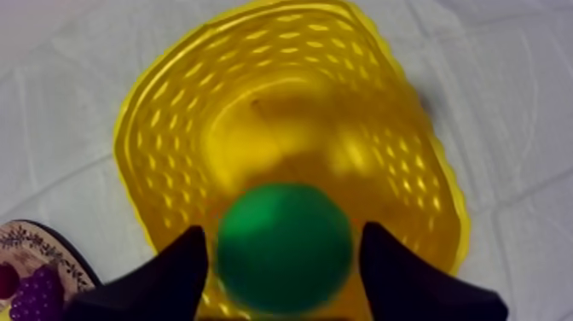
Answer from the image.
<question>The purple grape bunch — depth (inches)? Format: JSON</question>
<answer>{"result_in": 10.3}</answer>
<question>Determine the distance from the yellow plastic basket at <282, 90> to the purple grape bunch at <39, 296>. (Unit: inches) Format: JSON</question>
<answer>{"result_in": 13.4}</answer>
